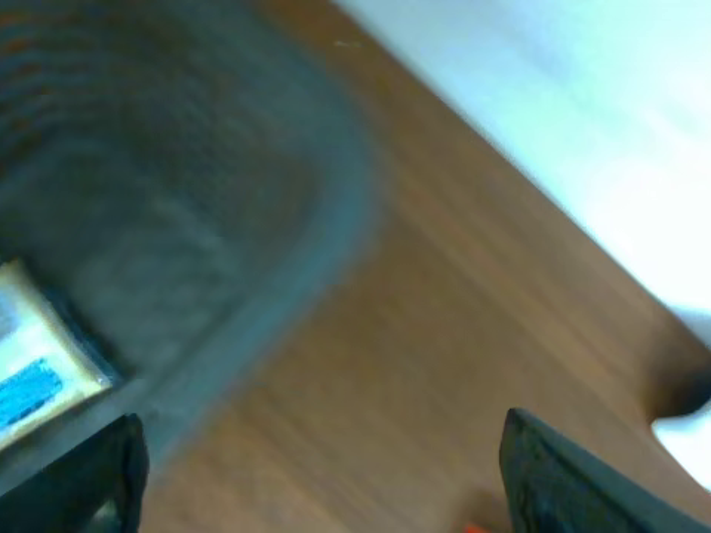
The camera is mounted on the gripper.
1. How far ahead of the fingertips, in the direction they point, is the grey basket near (150, 162)? In centimetres, please.
35.1 centimeters
2. How far do I shift left or right to line up with the grey basket near (150, 162)? In centimetres, please.
left 15.6 centimeters
